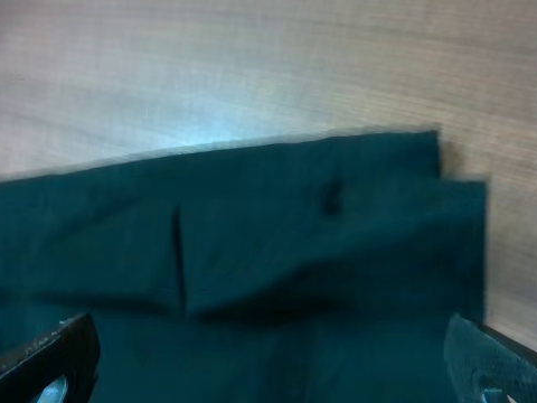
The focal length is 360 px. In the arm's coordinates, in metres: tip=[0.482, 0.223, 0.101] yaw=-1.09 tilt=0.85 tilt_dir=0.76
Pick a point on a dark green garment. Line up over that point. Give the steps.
Dark green garment: pixel (269, 264)
Spot straight below the gripper: (343, 338)
Error right in the image: about -0.041 m
Error up in the image: about 0.042 m
Image right, in the arm's axes = (cos(yaw), sin(yaw)) = (cos(-1.09), sin(-1.09)) = (0.462, -0.887)
Image up, in the arm's axes = (-sin(yaw), cos(yaw)) = (0.887, 0.462)
Move = error right * image right + error up * image up = -0.041 * (0.462, -0.887) + 0.042 * (0.887, 0.462) = (0.018, 0.056) m
Goal = tip + move = (0.482, 0.223) + (0.018, 0.056) = (0.500, 0.279) m
Distance to move = sqrt(0.018^2 + 0.056^2) = 0.059 m
Lined up to begin with (within 0.02 m)? 0.059 >= 0.02, so no
